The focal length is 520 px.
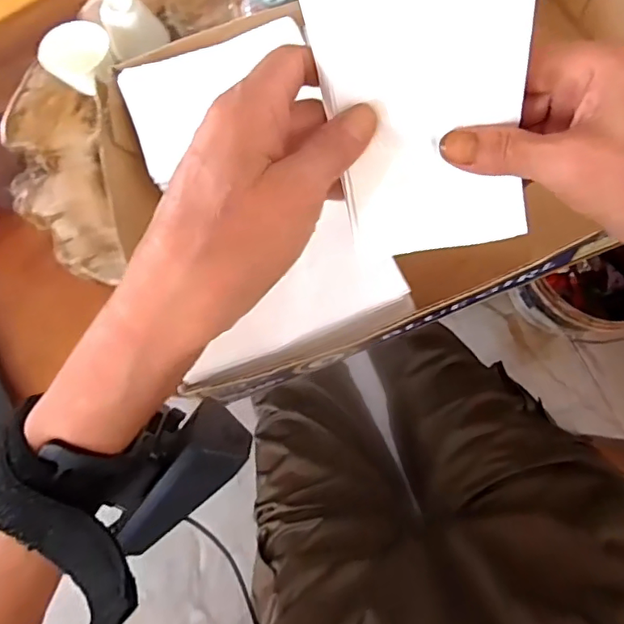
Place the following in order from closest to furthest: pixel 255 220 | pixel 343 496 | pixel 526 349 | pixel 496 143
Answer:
pixel 255 220 → pixel 496 143 → pixel 343 496 → pixel 526 349

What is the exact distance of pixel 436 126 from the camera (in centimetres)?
24.1

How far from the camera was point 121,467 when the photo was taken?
8.95 inches

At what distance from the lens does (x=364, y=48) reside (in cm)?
22.0

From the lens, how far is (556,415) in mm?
1071

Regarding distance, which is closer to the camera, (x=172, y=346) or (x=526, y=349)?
(x=172, y=346)

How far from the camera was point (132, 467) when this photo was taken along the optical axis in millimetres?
232

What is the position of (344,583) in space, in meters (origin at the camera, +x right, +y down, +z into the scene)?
(0.038, 0.255, 0.557)

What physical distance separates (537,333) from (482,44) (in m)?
1.014

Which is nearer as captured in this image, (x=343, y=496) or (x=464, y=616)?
(x=464, y=616)

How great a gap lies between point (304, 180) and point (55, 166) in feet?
1.131

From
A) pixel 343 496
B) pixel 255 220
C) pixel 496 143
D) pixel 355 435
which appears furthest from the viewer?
pixel 355 435

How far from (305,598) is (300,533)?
63mm

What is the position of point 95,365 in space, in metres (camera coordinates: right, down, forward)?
(-0.075, 0.016, 0.201)

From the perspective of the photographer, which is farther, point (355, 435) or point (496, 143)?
point (355, 435)

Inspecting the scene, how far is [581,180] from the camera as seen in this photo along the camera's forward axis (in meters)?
0.208

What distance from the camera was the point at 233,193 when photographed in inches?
7.67

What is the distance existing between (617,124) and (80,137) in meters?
0.438

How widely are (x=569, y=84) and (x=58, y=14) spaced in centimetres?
57.8

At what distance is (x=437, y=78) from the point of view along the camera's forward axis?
22.4 centimetres

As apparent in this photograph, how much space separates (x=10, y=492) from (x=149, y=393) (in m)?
0.054

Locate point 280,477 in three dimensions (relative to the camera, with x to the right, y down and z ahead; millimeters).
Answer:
(-30, 183, 654)

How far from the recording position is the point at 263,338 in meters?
0.328
